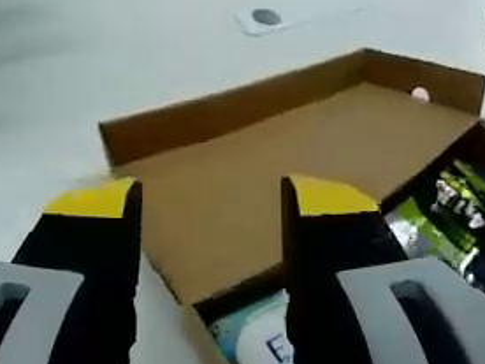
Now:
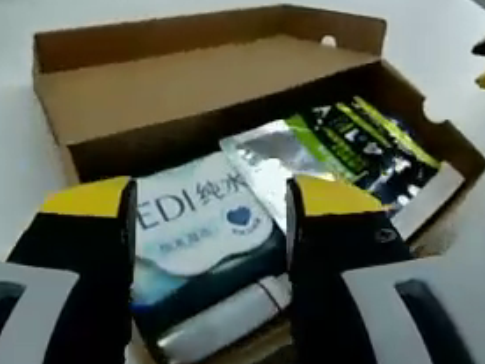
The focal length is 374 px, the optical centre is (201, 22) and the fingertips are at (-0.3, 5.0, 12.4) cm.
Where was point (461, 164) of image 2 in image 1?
out of view
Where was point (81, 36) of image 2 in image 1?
[149, 120]
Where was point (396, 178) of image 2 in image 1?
out of view
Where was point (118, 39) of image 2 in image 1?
[189, 117]
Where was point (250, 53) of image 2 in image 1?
[332, 114]
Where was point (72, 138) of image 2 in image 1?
[196, 293]
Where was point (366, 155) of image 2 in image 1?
[473, 230]
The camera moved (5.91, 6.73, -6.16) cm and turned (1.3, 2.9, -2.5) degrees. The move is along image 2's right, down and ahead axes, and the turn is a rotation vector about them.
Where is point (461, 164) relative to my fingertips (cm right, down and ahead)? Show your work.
In image 1: out of view, so can't triangulate
Estimated depth ≈ 24.8 cm
Right of the camera ≈ 22.4 cm
Down from the camera ≈ 12.3 cm
From the fingertips = (right, down, depth) - fingertips = (22.4, 12.3, 24.8) - (-0.3, 5.0, 12.4) = (22.7, 7.3, 12.4) cm
Is that point where the fingertips would close? no
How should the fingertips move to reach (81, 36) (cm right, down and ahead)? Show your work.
In image 1: (149, 120)
Lens distortion: small
Without the rotation = (149, 120) rotated by (-1.3, -2.9, 2.5) degrees = (125, 127)
Shift in y = 127 - 36 = 91 px
Pixels from centre = 127 - 22 = 105 px
Depth = (focal length × move down - pixels from centre × move ahead) / shift = (374 × 6.73 - 105 × (-6.16)) / 91 = (2517.02 - (-646.8)) / 91 = 3163.82 / 91 = 34.8 cm
Right of the camera ≈ -11.6 cm
Down from the camera ≈ 1.4 cm
From the fingertips = (right, down, depth) - fingertips = (-11.6, 1.4, 34.8) - (-0.3, 5.0, 12.4) = (-11.3, -3.6, 22.4) cm
Is that point where the fingertips would close? no
